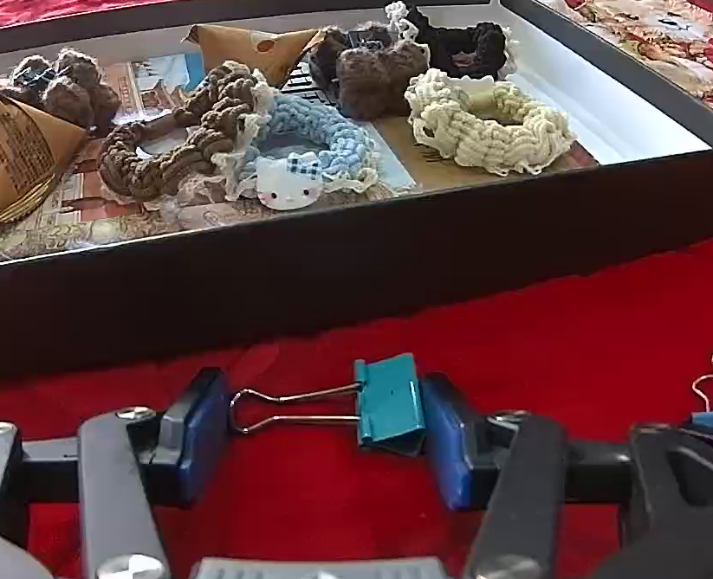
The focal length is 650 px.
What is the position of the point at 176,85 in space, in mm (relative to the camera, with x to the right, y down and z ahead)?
(-89, -101, 300)

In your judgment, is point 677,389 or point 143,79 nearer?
point 677,389

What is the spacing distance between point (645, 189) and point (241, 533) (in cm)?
16.0

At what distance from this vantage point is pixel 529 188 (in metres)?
0.178

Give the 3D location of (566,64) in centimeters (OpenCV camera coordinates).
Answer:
(11.1, -11.6, 31.2)

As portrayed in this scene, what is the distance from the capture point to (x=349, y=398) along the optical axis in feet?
0.562

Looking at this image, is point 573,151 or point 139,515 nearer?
point 139,515

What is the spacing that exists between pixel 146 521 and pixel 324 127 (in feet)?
0.647

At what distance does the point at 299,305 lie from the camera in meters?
0.179

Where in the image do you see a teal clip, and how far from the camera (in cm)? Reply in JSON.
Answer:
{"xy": [388, 402], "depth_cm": 15.8}

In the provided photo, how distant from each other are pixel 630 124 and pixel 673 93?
2.9 cm

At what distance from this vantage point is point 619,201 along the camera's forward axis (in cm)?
19.4

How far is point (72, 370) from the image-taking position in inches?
6.72

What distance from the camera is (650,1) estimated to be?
0.485m

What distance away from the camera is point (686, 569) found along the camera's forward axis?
2.35 inches

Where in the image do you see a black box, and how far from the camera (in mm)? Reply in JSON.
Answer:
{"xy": [243, 288], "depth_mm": 169}

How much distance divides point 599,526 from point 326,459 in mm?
70

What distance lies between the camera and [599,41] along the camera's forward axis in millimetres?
286

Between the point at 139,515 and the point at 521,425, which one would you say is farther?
the point at 521,425
